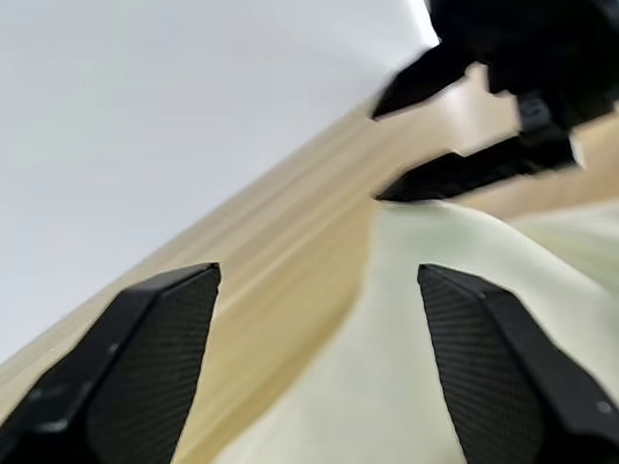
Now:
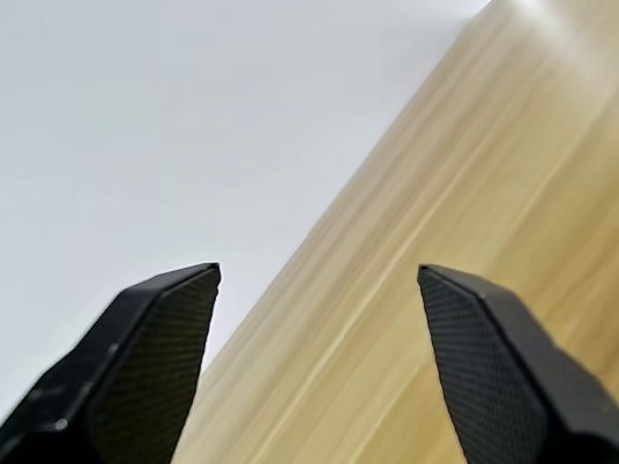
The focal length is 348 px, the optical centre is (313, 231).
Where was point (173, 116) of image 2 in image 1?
[58, 46]
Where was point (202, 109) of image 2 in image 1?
[99, 52]
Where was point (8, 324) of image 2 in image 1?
out of view
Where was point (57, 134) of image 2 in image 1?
out of view
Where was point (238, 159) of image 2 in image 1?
[129, 124]
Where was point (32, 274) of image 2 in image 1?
out of view
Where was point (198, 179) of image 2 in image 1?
[68, 129]
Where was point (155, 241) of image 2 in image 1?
out of view
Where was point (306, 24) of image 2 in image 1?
[247, 13]
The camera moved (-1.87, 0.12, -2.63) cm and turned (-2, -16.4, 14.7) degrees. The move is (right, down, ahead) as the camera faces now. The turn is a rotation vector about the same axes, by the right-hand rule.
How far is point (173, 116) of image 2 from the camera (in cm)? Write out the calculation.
Match in image 1: (58, 46)
Lens distortion: small
Corrected for the turn = (58, 46) rotated by (2, 16.4, -14.7) degrees = (152, 110)
Shift in x = 152 - 173 = -21 px
Pixels from centre = 152 - 313 = -161 px
Depth = (focal length * move right - pixels from centre * move ahead) / shift = (348 * (-1.87) - (-161) * (-2.63)) / (-21) = (-650.76 - 423.43) / (-21) = -1074.19 / (-21) = 51.2 cm
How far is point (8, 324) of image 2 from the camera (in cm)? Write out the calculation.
Match in image 1: out of view, so can't triangulate
Estimated depth ≈ 48.6 cm
